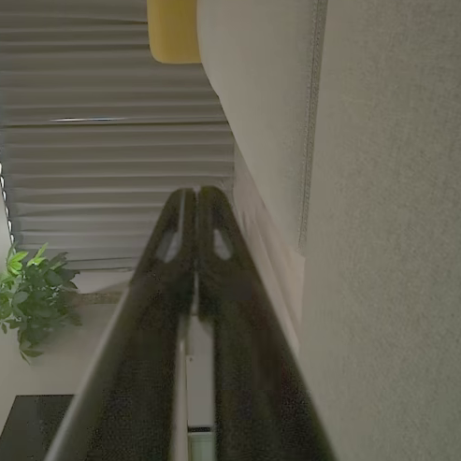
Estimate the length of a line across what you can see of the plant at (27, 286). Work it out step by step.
Physical size ≈ 66.0 cm
Endpoints: (7, 259), (58, 328)
Apparent size = sqrt((58 - 7)^2 + (328 - 259)^2) = 86 px
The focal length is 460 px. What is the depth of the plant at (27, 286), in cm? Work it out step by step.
Distance = focal length * physical size / apparent size = 460 * 66.0 / 86 = 353.0 cm
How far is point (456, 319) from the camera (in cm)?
19.6
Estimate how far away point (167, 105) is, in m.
3.804
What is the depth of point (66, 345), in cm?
330.7
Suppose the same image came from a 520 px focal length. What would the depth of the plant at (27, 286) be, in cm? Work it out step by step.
Distance = focal length * physical size / apparent size = 520 * 66.0 / 86 = 399.1 cm
